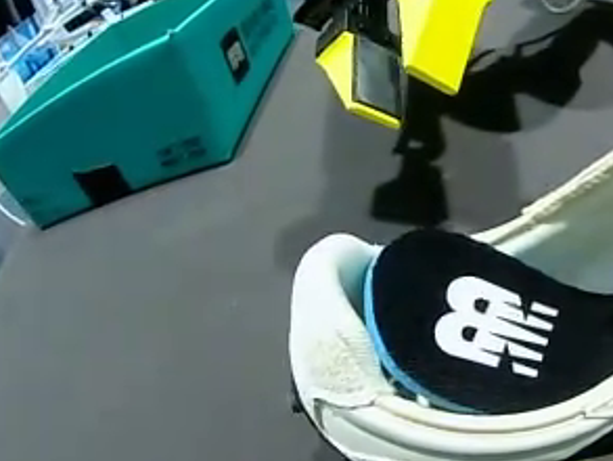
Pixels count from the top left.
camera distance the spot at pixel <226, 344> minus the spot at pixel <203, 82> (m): -0.118
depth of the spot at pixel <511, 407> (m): 0.110
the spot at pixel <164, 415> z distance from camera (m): 0.249
